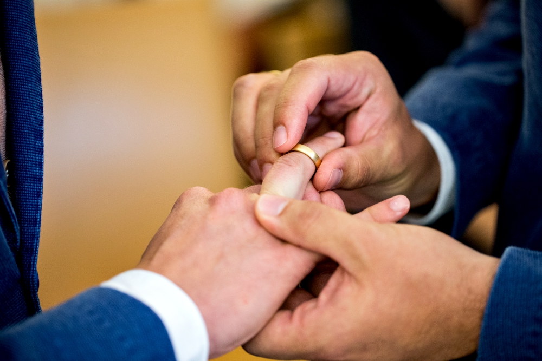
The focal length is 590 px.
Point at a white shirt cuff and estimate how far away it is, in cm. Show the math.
Location: (445, 177)
Endpoints: (436, 220), (438, 134)
Apparent size = sqrt((438 - 436)^2 + (220 - 134)^2) = 86 px
Actual size ≈ 5.7 cm
Distance from the camera = focal length * actual size / apparent size = 590 * 5.7 / 86 = 39.1 cm
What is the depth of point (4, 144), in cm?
26.7
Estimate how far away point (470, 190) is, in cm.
39.3
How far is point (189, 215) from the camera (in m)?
0.27
